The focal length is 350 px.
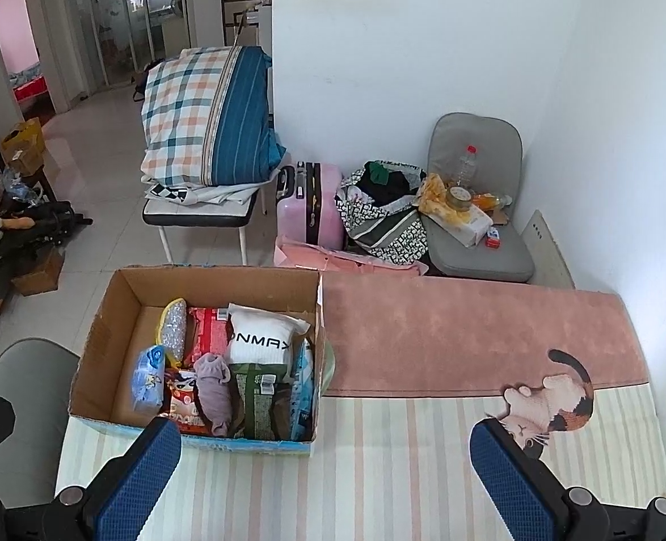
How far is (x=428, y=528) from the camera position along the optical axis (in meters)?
0.383

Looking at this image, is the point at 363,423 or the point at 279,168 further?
the point at 279,168

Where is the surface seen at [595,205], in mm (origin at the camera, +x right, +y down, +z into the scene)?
(798, -232, 834)

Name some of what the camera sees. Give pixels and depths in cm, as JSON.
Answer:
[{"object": "pink suitcase", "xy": [310, 205], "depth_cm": 116.2}, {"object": "mat", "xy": [384, 503], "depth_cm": 40.7}, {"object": "grey chair", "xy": [479, 262], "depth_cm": 113.0}]

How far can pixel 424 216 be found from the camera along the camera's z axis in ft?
4.120

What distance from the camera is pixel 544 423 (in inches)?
19.36

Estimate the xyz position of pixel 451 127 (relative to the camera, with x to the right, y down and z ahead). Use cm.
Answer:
(43.4, -53.9, 116.4)

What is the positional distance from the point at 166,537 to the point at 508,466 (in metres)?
0.498

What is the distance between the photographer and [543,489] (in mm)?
64

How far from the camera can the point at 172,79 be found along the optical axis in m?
1.103

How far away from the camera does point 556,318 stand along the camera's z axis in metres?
0.642

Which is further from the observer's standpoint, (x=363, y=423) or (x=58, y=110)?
(x=58, y=110)

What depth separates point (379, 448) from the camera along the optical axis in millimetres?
461

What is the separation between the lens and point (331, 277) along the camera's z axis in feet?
2.146

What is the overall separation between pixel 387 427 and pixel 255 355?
225mm

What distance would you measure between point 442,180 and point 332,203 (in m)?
0.447

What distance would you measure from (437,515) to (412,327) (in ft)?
1.051

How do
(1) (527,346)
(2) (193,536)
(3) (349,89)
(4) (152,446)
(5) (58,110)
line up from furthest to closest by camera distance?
1. (5) (58,110)
2. (3) (349,89)
3. (1) (527,346)
4. (2) (193,536)
5. (4) (152,446)
